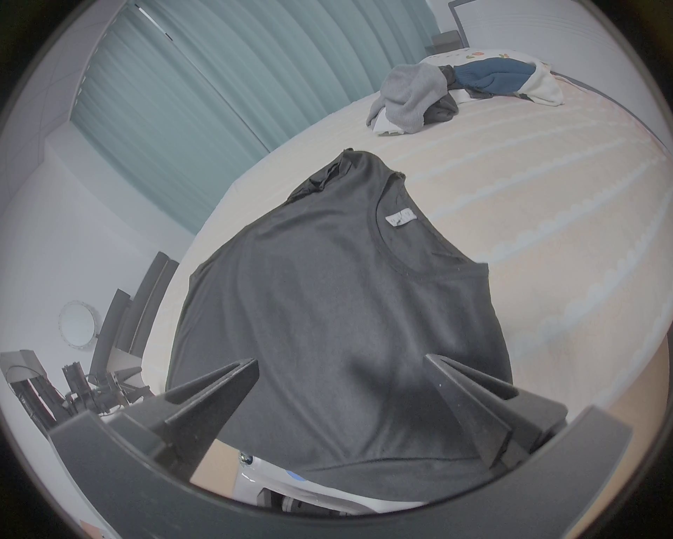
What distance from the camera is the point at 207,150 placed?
1.267m

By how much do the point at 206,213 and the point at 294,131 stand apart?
1464mm

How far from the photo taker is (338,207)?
26.9 centimetres

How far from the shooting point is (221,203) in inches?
41.80

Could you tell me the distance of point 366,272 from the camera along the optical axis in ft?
0.614

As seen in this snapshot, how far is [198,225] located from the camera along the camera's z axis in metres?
2.001

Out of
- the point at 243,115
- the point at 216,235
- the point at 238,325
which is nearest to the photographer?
the point at 238,325

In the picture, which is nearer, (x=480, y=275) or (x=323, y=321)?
(x=480, y=275)

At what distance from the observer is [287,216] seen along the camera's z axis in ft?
1.113

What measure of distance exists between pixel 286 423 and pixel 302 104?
66.04 inches

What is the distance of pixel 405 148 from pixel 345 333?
32.6 centimetres

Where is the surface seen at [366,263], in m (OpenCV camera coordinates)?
(0.033, -0.007, 0.194)

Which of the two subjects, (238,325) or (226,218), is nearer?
(238,325)

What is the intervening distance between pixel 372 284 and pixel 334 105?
5.064 feet

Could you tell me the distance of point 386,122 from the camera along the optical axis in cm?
32.2

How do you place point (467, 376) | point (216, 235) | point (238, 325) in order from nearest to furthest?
point (467, 376)
point (238, 325)
point (216, 235)

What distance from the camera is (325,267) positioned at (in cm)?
22.0

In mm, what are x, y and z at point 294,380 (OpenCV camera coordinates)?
(-41, 110, 161)

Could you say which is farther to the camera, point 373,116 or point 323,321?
point 373,116

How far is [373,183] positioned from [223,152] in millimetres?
1773

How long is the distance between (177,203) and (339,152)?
93.02 inches

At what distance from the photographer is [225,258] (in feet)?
1.317

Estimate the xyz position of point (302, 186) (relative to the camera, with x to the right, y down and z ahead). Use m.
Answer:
(-0.069, -0.172, 0.354)
